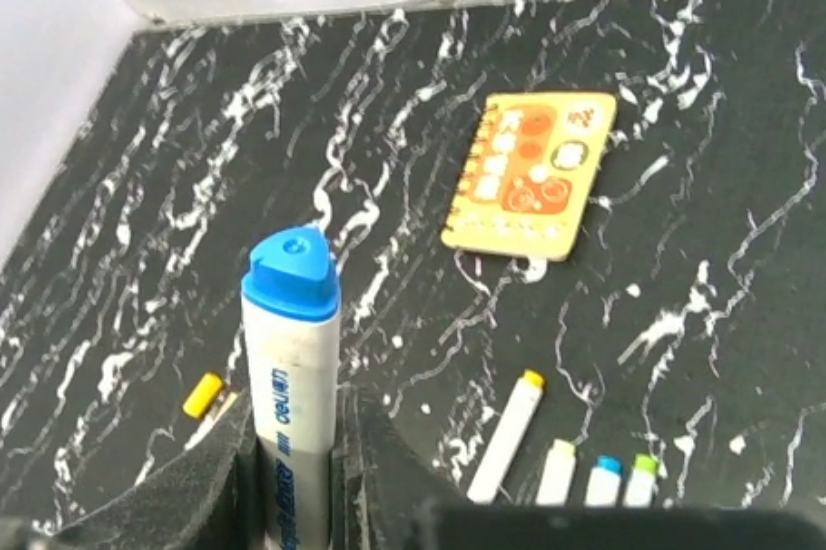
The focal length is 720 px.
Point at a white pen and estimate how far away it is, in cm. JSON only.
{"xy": [293, 280], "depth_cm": 9.0}
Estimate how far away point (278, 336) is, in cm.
9.6
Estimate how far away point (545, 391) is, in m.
0.36
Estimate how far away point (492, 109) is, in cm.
44.5
